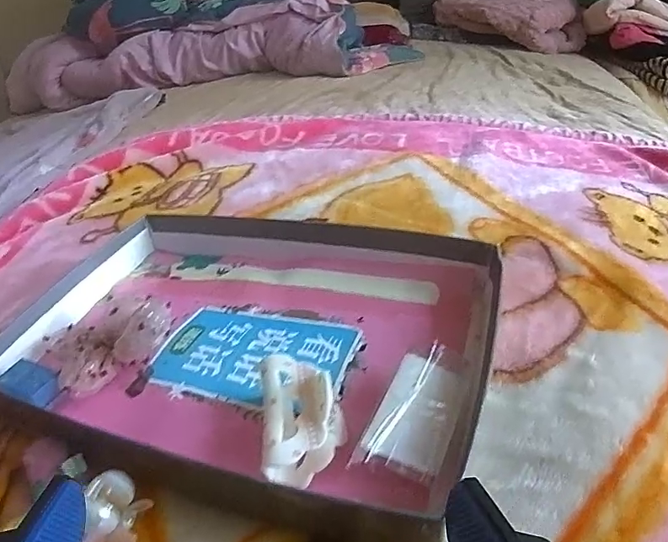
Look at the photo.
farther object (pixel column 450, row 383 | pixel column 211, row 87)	pixel column 211, row 87
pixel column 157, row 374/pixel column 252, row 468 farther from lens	pixel column 157, row 374
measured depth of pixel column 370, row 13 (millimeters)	1675
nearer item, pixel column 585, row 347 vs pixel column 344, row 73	pixel column 585, row 347
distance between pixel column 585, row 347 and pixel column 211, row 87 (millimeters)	1164
